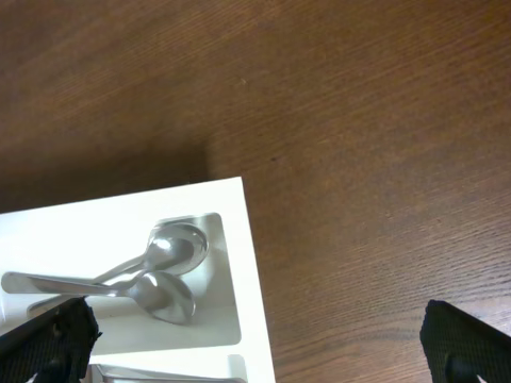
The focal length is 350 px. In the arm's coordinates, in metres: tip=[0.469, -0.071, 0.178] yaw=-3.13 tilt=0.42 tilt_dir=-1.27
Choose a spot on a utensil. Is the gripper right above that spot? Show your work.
Utensil: pixel (176, 253)
Spot straight below the gripper: (285, 228)
Gap right in the picture: about -0.085 m
Gap up in the picture: about -0.020 m
Picture right, in the arm's axes = (cos(yaw), sin(yaw)) = (cos(-3.13), sin(-3.13)) = (-1.000, -0.012)
Picture up, in the arm's axes = (-sin(yaw), cos(yaw)) = (0.012, -1.000)
Move = gap right * picture right + gap up * picture up = -0.085 * (-1.000, -0.012) + (-0.020) * (0.012, -1.000) = (0.085, 0.021) m
New position = tip + move = (0.469, -0.071) + (0.085, 0.021) = (0.554, -0.050) m
Distance to move = sqrt(0.085^2 + 0.021^2) = 0.088 m
Lined up (within 0.02 m)? 0.088 >= 0.02, so no
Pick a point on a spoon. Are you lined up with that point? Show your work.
Spoon: pixel (157, 288)
Spot straight below the gripper: (285, 228)
Gap right in the picture: about -0.102 m
Gap up in the picture: about -0.049 m
Picture right, in the arm's axes = (cos(yaw), sin(yaw)) = (cos(-3.13), sin(-3.13)) = (-1.000, -0.012)
Picture up, in the arm's axes = (-sin(yaw), cos(yaw)) = (0.012, -1.000)
Move = gap right * picture right + gap up * picture up = -0.102 * (-1.000, -0.012) + (-0.049) * (0.012, -1.000) = (0.101, 0.050) m
New position = tip + move = (0.469, -0.071) + (0.101, 0.050) = (0.570, -0.021) m
Distance to move = sqrt(0.101^2 + 0.050^2) = 0.113 m
Lined up (within 0.02 m)? 0.113 >= 0.02, so no
